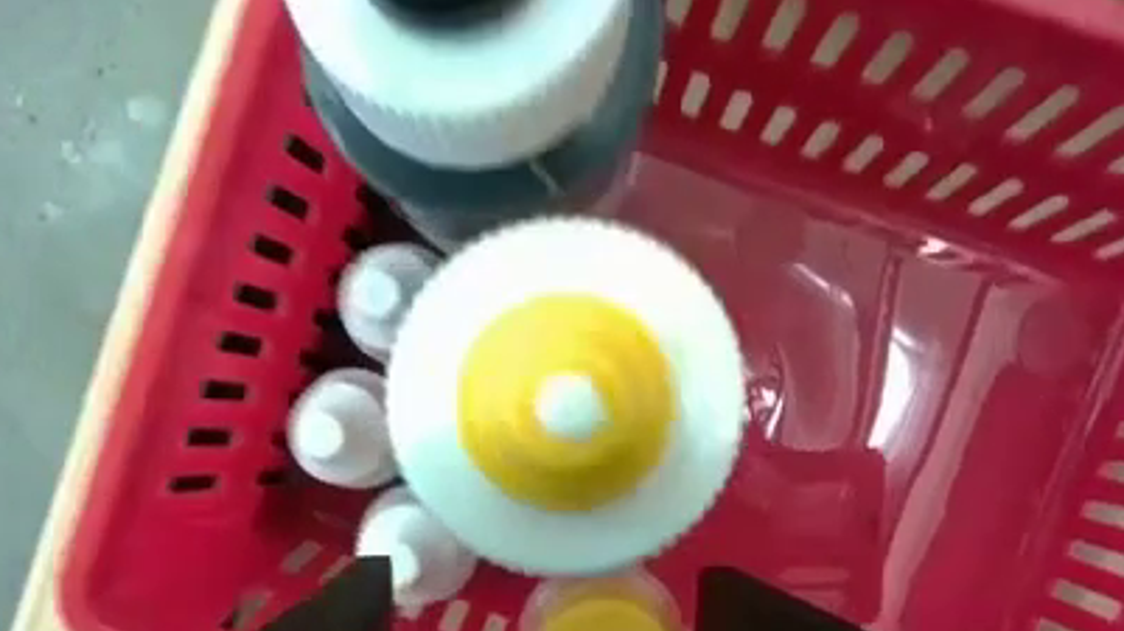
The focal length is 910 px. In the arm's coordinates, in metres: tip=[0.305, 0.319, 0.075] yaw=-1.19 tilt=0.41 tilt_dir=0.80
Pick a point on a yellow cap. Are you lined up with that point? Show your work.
Yellow cap: at (564, 399)
Going straight down, the gripper lands at: (548, 599)
Offset right in the picture ≈ 0.006 m
Offset up in the picture ≈ 0.020 m
Picture right, in the arm's axes = (cos(yaw), sin(yaw)) = (cos(-1.19), sin(-1.19)) = (0.372, -0.928)
Picture up, in the arm's axes = (-sin(yaw), cos(yaw)) = (0.928, 0.372)
Move = offset right × picture right + offset up × picture up = 0.006 × (0.372, -0.928) + 0.020 × (0.928, 0.372) = (0.021, 0.002) m
Goal = tip + move = (0.305, 0.319) + (0.021, 0.002) = (0.326, 0.321) m
Distance to move = √(0.021² + 0.002²) = 0.021 m
Lined up (within 0.02 m)? 0.021 ≥ 0.02, so no
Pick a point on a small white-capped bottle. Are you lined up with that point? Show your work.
Small white-capped bottle: at (405, 534)
Going straight down, the gripper lands at: (548, 599)
Offset right in the picture ≈ -0.022 m
Offset up in the picture ≈ 0.007 m
Picture right, in the arm's axes = (cos(yaw), sin(yaw)) = (cos(-1.19), sin(-1.19)) = (0.372, -0.928)
Picture up, in the arm's axes = (-sin(yaw), cos(yaw)) = (0.928, 0.372)
Move = offset right × picture right + offset up × picture up = -0.022 × (0.372, -0.928) + 0.007 × (0.928, 0.372) = (-0.002, 0.023) m
Goal = tip + move = (0.305, 0.319) + (-0.002, 0.023) = (0.303, 0.342) m
Distance to move = √((-0.002)² + 0.023²) = 0.023 m
Lined up (within 0.02 m)? 0.023 ≥ 0.02, so no
